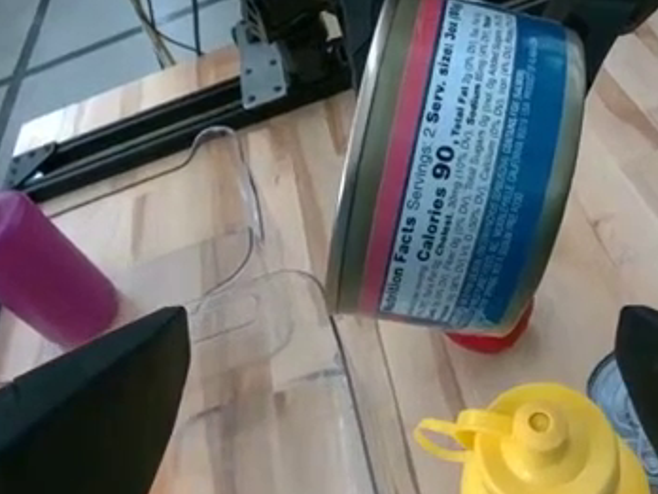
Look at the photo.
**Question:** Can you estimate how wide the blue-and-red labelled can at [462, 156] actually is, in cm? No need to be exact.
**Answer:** 4 cm

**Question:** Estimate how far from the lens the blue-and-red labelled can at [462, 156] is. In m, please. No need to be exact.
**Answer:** 0.12 m

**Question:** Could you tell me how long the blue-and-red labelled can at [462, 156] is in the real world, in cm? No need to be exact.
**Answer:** 7 cm

